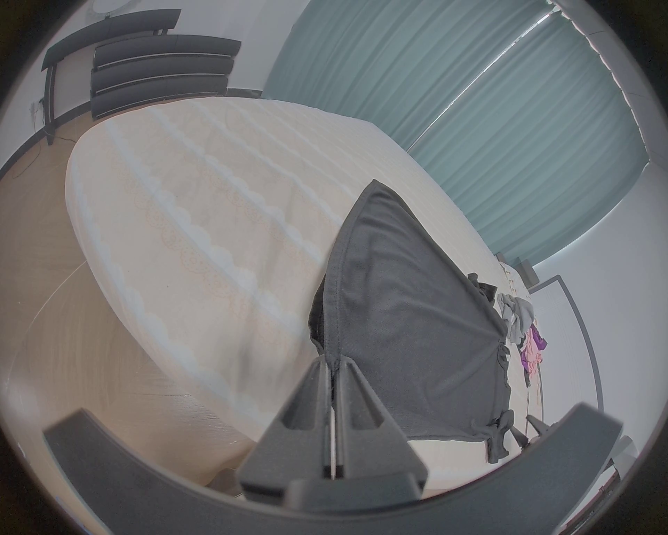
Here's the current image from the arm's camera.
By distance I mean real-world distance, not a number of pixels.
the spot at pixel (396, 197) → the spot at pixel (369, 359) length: 31 centimeters
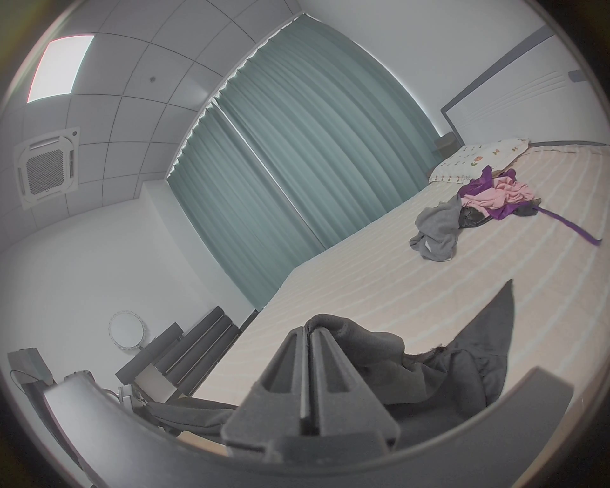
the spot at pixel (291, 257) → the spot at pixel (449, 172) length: 182 centimeters
